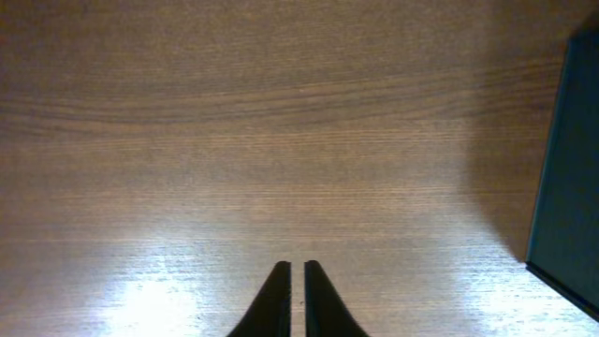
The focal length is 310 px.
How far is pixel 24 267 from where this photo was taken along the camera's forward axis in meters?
0.296

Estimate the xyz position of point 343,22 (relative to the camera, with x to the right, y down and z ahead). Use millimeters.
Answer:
(33, -111, 231)

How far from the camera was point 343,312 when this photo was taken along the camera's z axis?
0.203ft

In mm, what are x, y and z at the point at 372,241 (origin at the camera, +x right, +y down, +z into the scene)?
(61, 62, 260)

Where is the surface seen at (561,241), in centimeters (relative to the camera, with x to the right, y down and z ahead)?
(18.6, 5.2, 21.4)

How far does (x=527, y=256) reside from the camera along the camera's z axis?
0.819 ft

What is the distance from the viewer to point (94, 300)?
0.295 m

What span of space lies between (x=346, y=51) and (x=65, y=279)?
33.8 centimetres

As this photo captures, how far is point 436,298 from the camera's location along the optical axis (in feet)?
0.865

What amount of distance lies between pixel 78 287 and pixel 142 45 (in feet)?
0.787

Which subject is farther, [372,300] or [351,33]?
[372,300]

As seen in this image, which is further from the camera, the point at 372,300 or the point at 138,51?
the point at 372,300

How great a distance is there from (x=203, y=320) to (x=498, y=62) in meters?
0.336

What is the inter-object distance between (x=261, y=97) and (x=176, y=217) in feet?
0.430

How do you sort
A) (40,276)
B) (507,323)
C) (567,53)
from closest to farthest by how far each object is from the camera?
(567,53)
(507,323)
(40,276)

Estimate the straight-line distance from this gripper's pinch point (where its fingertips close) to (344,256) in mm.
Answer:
179

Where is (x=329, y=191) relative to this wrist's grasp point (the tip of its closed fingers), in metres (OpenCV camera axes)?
(0.026, -0.015, 0.160)

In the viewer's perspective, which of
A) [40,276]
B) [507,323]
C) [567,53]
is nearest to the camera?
[567,53]

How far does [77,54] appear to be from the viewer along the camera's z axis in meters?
0.253

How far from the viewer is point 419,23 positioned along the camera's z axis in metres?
0.226

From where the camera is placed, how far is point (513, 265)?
0.829 feet

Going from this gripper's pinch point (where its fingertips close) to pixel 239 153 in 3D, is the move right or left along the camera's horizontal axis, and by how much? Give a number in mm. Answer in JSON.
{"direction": "left", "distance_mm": 50}

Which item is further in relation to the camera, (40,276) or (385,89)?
(40,276)

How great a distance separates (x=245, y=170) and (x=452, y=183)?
170mm

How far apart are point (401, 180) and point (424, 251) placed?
66 millimetres

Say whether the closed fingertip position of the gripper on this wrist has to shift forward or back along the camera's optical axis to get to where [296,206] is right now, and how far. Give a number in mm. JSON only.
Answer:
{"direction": "forward", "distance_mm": 165}

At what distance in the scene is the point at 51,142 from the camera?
0.269 m
